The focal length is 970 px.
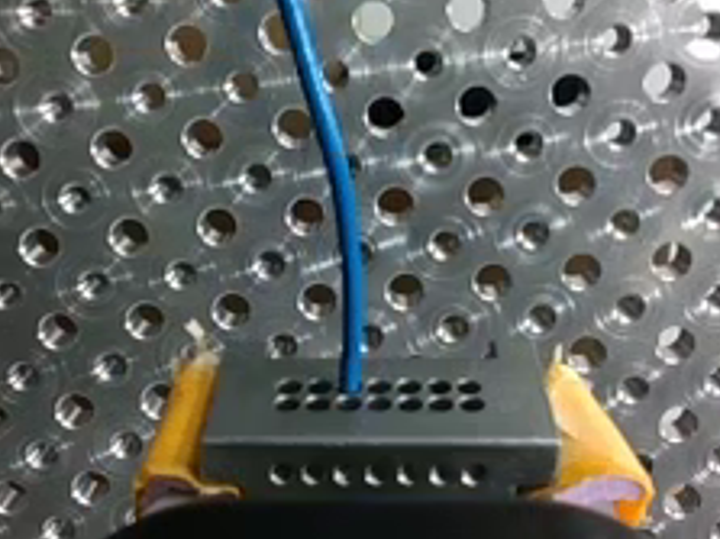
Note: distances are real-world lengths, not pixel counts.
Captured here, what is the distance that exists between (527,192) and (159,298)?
0.086 m

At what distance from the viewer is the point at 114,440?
0.232 meters

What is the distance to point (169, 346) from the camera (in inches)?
8.85

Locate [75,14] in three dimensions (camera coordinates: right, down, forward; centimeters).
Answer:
(-6.0, -5.4, 20.4)

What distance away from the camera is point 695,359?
0.739 feet

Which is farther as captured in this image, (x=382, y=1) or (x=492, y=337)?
(x=492, y=337)

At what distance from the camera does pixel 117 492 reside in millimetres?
236

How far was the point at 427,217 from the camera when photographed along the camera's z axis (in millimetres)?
216

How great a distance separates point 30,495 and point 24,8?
11.4 cm

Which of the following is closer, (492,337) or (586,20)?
(586,20)

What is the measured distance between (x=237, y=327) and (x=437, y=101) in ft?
0.225

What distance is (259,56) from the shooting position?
20.6 cm

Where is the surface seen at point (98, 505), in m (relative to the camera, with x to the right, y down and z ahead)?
(-0.063, 0.057, 0.236)

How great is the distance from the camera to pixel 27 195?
215 mm

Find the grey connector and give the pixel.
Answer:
(379, 408)

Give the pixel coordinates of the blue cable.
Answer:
(324, 133)

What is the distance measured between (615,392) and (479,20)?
0.091 metres

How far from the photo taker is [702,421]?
9.04 inches
